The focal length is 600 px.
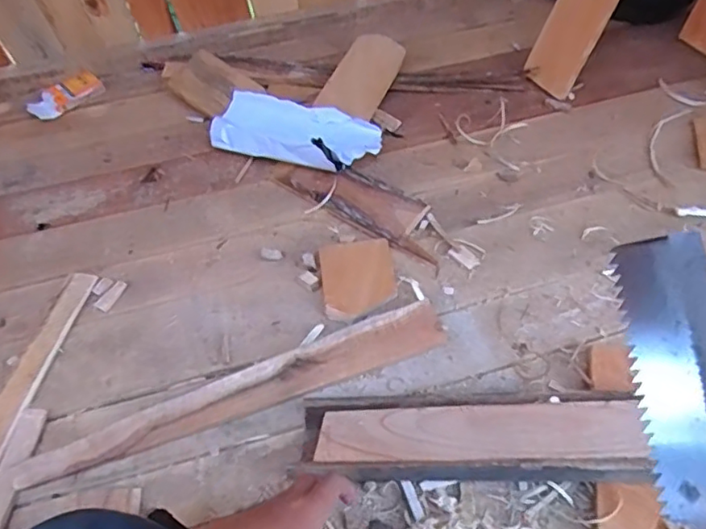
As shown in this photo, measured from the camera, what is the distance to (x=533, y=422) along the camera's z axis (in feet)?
1.940

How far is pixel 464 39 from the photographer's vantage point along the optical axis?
112.1cm

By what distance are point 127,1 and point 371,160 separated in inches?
20.33

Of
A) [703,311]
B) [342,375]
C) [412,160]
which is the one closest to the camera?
[703,311]

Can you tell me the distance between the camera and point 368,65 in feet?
3.297

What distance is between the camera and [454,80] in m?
1.008

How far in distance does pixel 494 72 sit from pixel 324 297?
0.516 metres

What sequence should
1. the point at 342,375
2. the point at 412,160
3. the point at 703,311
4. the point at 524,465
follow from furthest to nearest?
1. the point at 412,160
2. the point at 342,375
3. the point at 524,465
4. the point at 703,311

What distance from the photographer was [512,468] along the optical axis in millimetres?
562

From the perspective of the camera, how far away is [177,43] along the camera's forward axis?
41.76 inches

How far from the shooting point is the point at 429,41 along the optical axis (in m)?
1.111

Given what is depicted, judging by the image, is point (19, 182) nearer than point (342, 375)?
No

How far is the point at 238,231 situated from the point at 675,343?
0.686 meters

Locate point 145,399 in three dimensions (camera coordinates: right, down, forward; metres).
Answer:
(-0.247, 0.161, 0.710)

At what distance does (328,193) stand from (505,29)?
54.2 centimetres

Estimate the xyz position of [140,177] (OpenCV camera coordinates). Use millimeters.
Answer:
(-329, -134, 925)

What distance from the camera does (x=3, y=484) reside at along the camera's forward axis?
2.146ft

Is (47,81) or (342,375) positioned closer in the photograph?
(342,375)

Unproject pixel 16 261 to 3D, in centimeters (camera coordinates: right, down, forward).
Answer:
(-47.7, -0.4, 84.6)

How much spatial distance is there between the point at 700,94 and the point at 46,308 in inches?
40.91

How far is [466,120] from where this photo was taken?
946 mm

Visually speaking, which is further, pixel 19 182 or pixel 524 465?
pixel 19 182

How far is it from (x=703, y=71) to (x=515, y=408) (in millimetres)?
760
